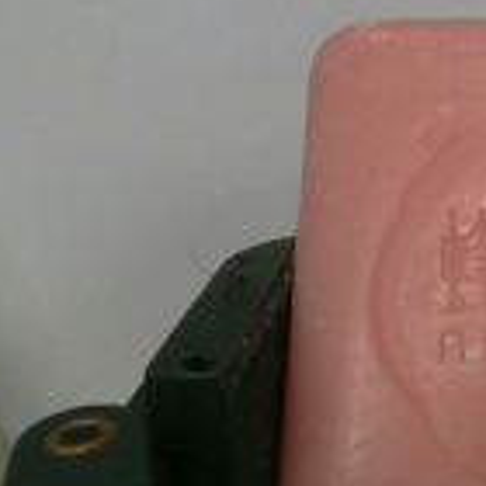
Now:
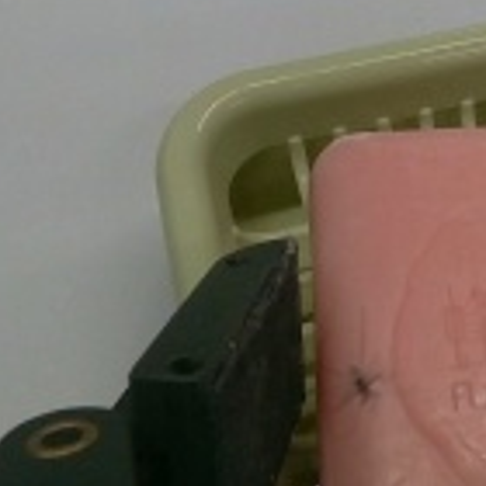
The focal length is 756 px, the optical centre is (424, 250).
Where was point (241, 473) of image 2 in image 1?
on the gripper
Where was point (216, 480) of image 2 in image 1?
on the gripper
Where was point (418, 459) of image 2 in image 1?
moved
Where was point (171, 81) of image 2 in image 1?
out of view
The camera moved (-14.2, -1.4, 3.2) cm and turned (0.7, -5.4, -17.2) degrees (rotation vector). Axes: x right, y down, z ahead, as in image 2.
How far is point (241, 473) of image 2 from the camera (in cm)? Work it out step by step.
In image 1: it moves with the camera, so can't triangulate
Depth by eye ≈ 7.3 cm
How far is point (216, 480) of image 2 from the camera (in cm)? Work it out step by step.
In image 1: it moves with the camera, so can't triangulate
Depth by eye ≈ 6.8 cm
